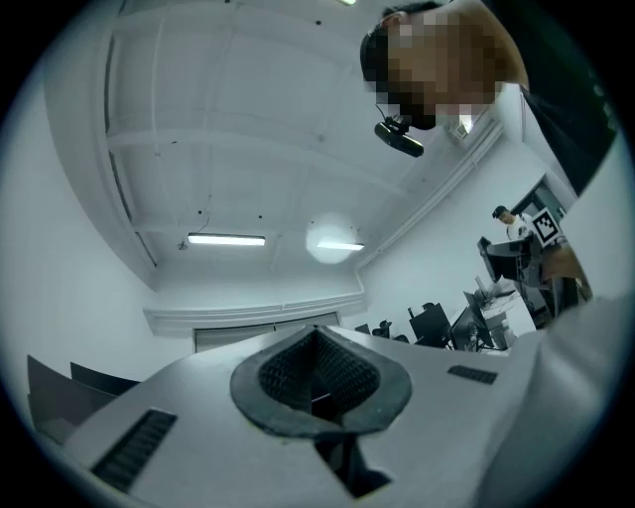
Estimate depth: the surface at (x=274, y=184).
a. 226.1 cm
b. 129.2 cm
a.
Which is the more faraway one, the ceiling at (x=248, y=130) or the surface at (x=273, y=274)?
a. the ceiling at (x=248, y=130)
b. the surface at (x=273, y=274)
b.
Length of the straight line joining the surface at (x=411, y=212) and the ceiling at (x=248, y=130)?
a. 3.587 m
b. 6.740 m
a.
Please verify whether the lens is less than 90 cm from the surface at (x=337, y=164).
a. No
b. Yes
a.
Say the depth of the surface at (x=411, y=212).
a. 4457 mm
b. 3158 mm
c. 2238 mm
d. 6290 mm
b.
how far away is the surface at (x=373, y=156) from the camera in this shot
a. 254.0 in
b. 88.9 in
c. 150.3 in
b.
